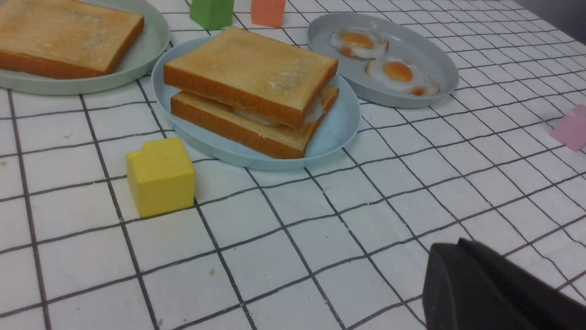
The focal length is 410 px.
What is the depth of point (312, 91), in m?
0.34
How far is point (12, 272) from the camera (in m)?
0.22
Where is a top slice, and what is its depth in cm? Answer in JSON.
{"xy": [263, 76], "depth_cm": 34.4}
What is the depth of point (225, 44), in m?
0.37
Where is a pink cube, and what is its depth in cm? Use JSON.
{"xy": [568, 132], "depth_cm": 46.4}
